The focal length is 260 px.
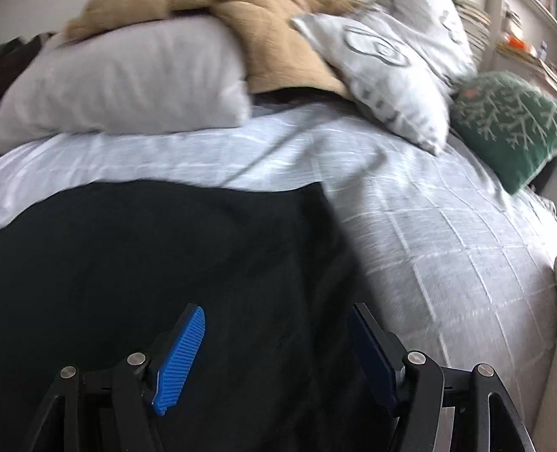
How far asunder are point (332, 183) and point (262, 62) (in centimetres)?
24.0

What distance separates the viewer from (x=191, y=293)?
8.58 inches

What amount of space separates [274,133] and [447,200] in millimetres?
321

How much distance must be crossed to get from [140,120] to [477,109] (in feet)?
2.322

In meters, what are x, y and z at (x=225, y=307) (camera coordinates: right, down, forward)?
(-0.046, 0.071, 0.211)

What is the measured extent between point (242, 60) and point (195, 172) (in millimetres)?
215

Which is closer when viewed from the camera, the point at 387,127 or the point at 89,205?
the point at 89,205

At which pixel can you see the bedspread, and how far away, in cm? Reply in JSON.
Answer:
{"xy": [441, 231], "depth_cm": 26.3}

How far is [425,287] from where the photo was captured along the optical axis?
8.12 inches

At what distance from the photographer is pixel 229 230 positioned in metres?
0.265

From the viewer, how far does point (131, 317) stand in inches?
7.55

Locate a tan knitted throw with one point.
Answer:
(242, 11)

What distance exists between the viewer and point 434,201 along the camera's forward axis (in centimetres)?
31.0

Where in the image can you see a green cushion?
(520, 123)

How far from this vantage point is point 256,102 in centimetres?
53.9

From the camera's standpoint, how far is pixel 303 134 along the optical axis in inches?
17.88

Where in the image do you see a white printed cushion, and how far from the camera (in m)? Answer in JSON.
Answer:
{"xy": [395, 69], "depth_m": 0.394}

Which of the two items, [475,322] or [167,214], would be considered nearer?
[475,322]

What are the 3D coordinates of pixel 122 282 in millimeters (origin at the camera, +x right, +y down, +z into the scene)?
(-154, 54, 216)

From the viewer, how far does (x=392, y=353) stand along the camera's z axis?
7.3cm

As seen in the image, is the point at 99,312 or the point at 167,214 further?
the point at 167,214
